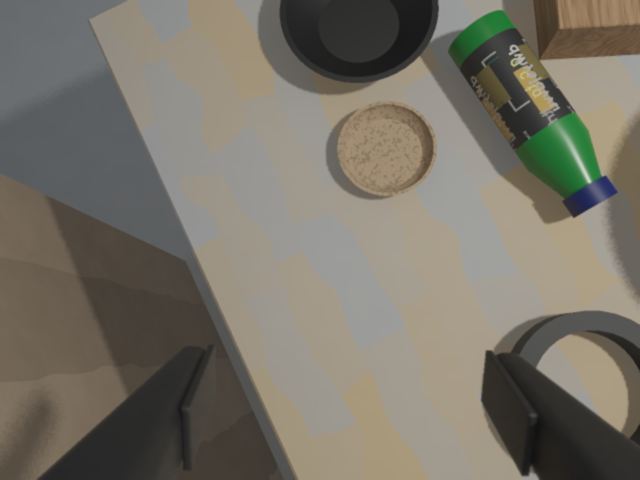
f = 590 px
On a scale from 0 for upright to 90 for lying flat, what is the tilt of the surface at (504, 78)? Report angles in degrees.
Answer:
62
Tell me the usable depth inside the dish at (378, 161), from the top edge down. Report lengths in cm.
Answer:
1.0
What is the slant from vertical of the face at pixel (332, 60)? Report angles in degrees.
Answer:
47
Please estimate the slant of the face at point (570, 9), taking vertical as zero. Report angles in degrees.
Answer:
90
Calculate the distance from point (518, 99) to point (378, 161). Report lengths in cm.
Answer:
9.7
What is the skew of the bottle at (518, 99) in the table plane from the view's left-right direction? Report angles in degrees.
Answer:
60
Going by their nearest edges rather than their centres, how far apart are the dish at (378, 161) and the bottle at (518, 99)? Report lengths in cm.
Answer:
3.6
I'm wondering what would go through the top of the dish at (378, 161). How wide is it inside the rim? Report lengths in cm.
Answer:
6.2
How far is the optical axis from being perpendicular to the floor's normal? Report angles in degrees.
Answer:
79
